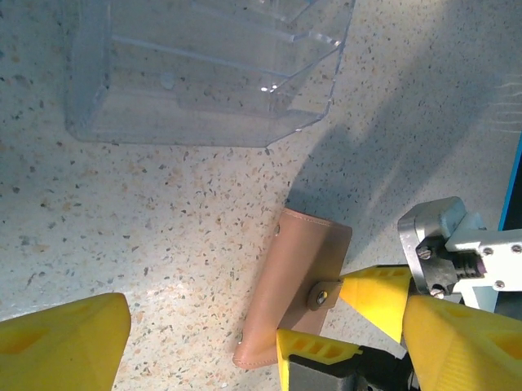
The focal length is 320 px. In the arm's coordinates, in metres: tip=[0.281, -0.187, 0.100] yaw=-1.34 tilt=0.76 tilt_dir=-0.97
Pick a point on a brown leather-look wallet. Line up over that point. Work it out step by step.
Brown leather-look wallet: pixel (298, 288)
Where the gripper would land: (149, 234)
Offset right in the image ≈ 0.087 m
Offset up in the image ≈ -0.052 m
Image right, in the arm's axes = (cos(yaw), sin(yaw)) = (cos(-1.34), sin(-1.34)) = (0.229, -0.973)
Image up, in the arm's axes = (-sin(yaw), cos(yaw)) = (0.973, 0.229)
Move = offset right × image right + offset up × image up = 0.087 × (0.229, -0.973) + (-0.052) × (0.973, 0.229) = (-0.031, -0.097) m
Target = tip + move = (0.281, -0.187) + (-0.031, -0.097) = (0.250, -0.284) m
Length of the move = √((-0.031)² + (-0.097)²) = 0.102 m
Already lined up (within 0.02 m)? 0.102 ≥ 0.02, so no
